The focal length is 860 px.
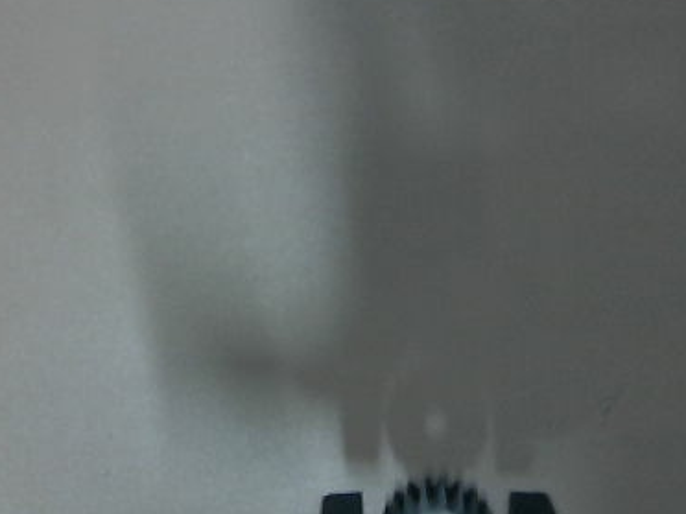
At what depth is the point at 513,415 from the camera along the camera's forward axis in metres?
0.189

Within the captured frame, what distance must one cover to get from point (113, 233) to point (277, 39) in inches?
2.17

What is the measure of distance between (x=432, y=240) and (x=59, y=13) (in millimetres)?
93

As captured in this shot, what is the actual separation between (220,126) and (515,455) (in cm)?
9.7

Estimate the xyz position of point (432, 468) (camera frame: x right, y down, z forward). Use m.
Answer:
(0.020, 0.047, 0.191)

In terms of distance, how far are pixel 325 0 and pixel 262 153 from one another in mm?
35

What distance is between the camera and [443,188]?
0.184 m

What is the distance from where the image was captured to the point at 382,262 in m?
0.186

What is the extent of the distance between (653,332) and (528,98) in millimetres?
58

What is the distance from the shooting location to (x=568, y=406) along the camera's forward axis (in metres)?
0.188

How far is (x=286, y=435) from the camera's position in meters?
0.191

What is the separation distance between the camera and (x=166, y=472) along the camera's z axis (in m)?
0.193

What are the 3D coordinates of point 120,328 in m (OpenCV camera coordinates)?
(-0.049, 0.016, 0.190)

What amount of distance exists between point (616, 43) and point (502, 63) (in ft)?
0.080

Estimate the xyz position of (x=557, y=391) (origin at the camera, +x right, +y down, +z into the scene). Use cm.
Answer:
(4.7, 3.0, 18.8)

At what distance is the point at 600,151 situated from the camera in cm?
18.2

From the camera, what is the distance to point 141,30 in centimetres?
18.3

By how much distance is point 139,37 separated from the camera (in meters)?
0.184
